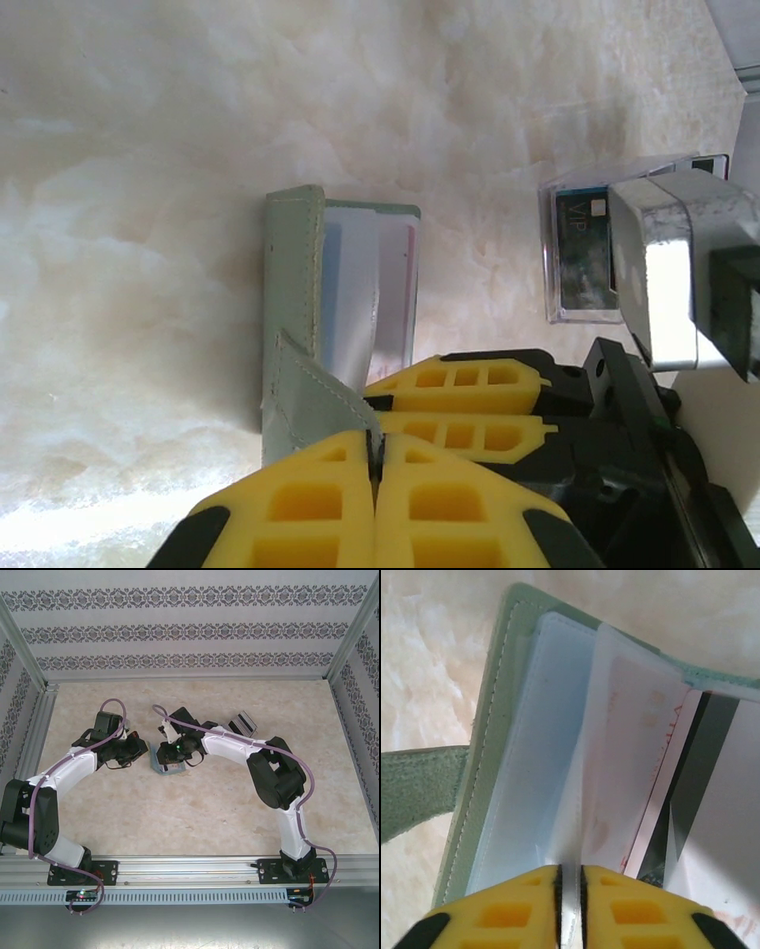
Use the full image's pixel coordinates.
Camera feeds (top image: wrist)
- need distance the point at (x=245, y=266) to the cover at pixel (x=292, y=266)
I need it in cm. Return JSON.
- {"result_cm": 4.0}
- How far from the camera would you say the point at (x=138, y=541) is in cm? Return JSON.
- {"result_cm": 17.0}
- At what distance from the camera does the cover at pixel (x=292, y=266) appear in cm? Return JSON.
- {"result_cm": 15.1}
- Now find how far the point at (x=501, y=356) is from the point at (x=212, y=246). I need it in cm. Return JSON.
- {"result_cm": 11.2}
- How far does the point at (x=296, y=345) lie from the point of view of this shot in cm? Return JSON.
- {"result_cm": 14.6}
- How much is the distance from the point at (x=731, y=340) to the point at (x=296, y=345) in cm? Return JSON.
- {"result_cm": 11.0}
